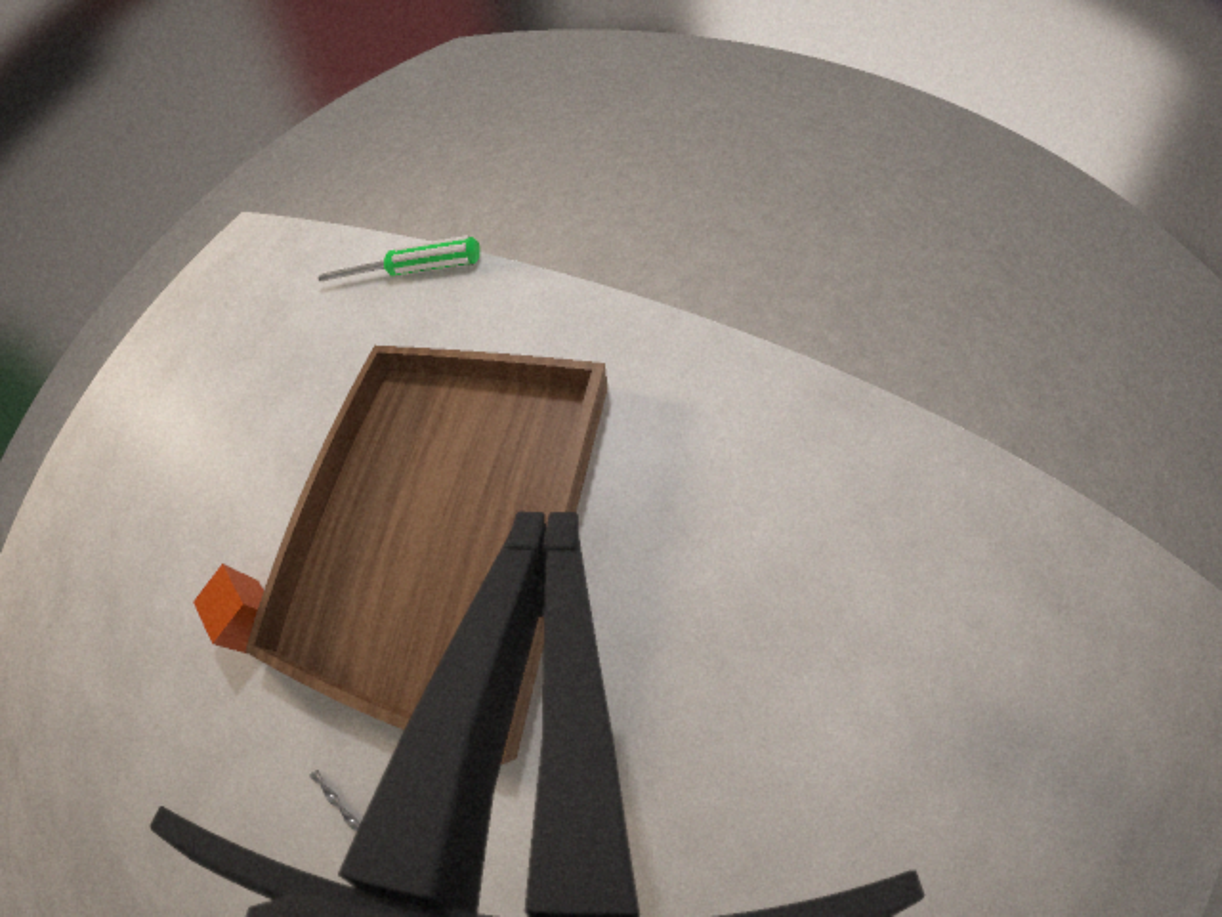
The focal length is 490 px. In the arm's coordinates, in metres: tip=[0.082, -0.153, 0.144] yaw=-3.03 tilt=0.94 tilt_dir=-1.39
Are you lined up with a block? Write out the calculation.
Block: at (230, 608)
Spot straight below the gripper: (581, 598)
Gap right in the picture ≈ -0.170 m
Gap up in the picture ≈ -0.023 m
Picture right, in the arm's axes = (cos(yaw), sin(yaw)) = (cos(-3.03), sin(-3.03)) = (-0.994, -0.111)
Picture up, in the arm's axes = (-sin(yaw), cos(yaw)) = (0.111, -0.994)
Move = gap right · picture right + gap up · picture up = -0.170 · (-0.994, -0.111) + (-0.023) · (0.111, -0.994) = (0.166, 0.042) m
New position = tip + move = (0.082, -0.153) + (0.166, 0.042) = (0.248, -0.111) m
Distance to move = √(0.166² + 0.042²) = 0.171 m
Lined up (within 0.02 m)? 0.171 ≥ 0.02, so no
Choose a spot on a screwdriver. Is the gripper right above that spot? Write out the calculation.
Screwdriver: at (419, 258)
Spot straight below the gripper: (581, 598)
Gap right in the picture ≈ -0.121 m
Gap up in the picture ≈ 0.225 m
Picture right, in the arm's axes = (cos(yaw), sin(yaw)) = (cos(-3.03), sin(-3.03)) = (-0.994, -0.111)
Picture up, in the arm's axes = (-sin(yaw), cos(yaw)) = (0.111, -0.994)
Move = gap right · picture right + gap up · picture up = -0.121 · (-0.994, -0.111) + 0.225 · (0.111, -0.994) = (0.145, -0.210) m
New position = tip + move = (0.082, -0.153) + (0.145, -0.210) = (0.227, -0.363) m
Distance to move = √(0.145² + (-0.210)²) = 0.255 m
Lined up (within 0.02 m)? 0.255 ≥ 0.02, so no
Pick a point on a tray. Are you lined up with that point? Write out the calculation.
Tray: at (421, 518)
Spot straight below the gripper: (581, 598)
Gap right in the picture ≈ -0.079 m
Gap up in the picture ≈ 0.037 m
Picture right, in the arm's axes = (cos(yaw), sin(yaw)) = (cos(-3.03), sin(-3.03)) = (-0.994, -0.111)
Picture up, in the arm's axes = (-sin(yaw), cos(yaw)) = (0.111, -0.994)
Move = gap right · picture right + gap up · picture up = -0.079 · (-0.994, -0.111) + 0.037 · (0.111, -0.994) = (0.083, -0.028) m
New position = tip + move = (0.082, -0.153) + (0.083, -0.028) = (0.165, -0.181) m
Distance to move = √(0.083² + (-0.028)²) = 0.088 m
Lined up (within 0.02 m)? 0.088 ≥ 0.02, so no
